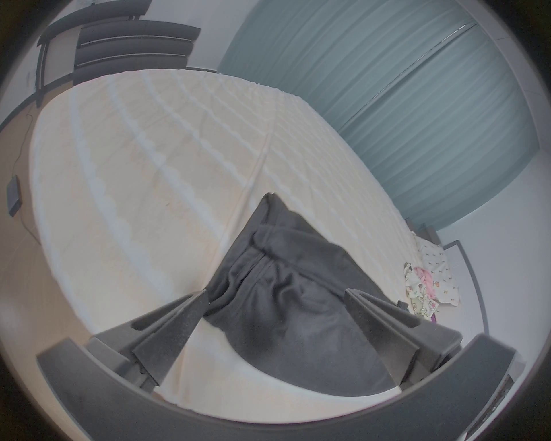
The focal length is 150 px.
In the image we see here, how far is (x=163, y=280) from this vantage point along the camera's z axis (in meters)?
0.101

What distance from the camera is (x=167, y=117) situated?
177mm

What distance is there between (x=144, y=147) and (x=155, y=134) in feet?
0.108

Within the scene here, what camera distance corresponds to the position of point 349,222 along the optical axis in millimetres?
343

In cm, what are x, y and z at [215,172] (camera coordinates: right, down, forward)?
(-7.9, -6.3, 18.4)

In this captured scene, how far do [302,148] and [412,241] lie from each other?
4.200 ft

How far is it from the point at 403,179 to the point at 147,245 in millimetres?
1909

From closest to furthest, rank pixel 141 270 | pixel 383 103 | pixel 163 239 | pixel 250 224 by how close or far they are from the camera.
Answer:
pixel 141 270, pixel 163 239, pixel 250 224, pixel 383 103

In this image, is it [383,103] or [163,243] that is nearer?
[163,243]

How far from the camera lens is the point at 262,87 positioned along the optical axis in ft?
1.747

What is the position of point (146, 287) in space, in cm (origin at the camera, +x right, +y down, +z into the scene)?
(-10.4, 5.4, 9.1)

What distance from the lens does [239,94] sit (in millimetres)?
372

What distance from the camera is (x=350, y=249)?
0.958 feet

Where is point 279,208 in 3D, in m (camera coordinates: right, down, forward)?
(0.006, -0.017, 0.213)

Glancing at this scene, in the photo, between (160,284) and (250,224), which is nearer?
(160,284)

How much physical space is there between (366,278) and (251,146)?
344 millimetres

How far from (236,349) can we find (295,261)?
11.8cm

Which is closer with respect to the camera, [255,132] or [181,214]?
[181,214]

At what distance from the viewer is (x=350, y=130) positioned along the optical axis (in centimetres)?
125.6

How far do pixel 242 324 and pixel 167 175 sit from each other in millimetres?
172

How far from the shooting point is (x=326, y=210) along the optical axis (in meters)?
0.300

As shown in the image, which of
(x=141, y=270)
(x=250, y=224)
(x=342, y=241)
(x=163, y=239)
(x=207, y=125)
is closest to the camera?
(x=141, y=270)

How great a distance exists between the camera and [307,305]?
0.526 feet
